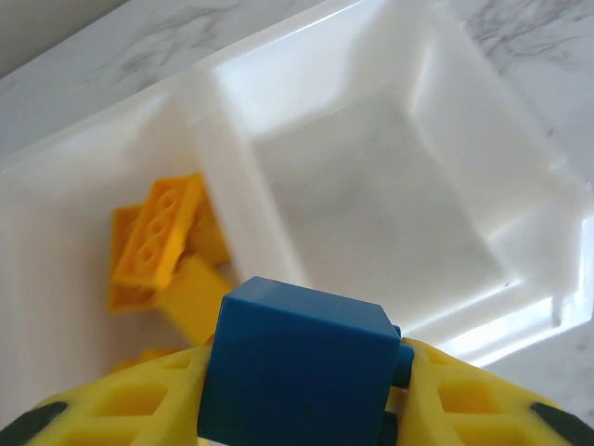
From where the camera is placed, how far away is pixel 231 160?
159 millimetres

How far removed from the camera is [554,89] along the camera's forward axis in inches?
8.92

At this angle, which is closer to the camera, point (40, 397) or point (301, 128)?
point (40, 397)

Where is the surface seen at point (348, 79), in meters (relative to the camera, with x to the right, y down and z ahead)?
(0.031, -0.088, 0.219)

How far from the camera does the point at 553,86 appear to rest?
0.227m

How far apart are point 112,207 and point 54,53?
180mm

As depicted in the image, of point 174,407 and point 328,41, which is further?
point 328,41

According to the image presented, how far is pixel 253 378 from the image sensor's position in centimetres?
7.4

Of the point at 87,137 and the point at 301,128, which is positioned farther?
the point at 301,128

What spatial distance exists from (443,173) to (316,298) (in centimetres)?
16.2

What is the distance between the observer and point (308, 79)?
0.205 metres

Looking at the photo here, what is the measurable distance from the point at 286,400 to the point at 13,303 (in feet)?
0.501

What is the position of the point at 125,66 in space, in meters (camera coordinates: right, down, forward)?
(-0.139, -0.129, 0.294)

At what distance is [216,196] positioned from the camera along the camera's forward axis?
0.514 feet

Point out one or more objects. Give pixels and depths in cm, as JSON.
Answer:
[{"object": "end bin", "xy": [372, 203], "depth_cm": 22.3}]

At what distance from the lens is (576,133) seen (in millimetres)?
217

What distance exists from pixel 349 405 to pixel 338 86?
0.631 ft

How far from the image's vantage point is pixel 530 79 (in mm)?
231
